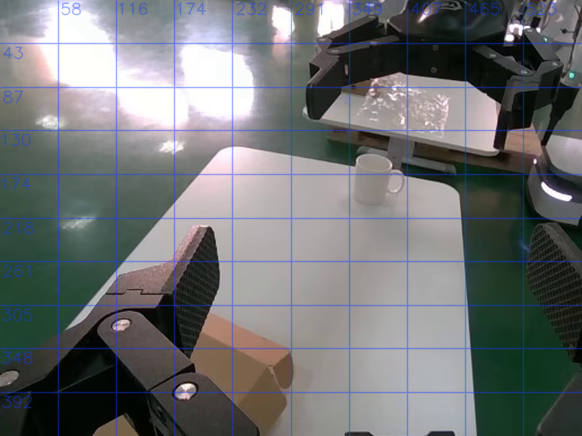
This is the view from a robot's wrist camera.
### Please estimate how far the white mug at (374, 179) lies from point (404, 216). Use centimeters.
10.1 cm

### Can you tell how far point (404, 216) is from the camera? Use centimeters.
103.4 cm

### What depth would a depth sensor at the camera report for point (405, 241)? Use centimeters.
95.6 cm

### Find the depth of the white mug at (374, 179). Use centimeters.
103.6 cm

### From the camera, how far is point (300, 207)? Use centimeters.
105.3 cm

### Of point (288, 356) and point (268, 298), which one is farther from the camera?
point (268, 298)

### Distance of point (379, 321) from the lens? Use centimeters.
77.8 cm

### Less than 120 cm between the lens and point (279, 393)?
yes

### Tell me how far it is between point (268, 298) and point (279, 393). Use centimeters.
22.2 cm

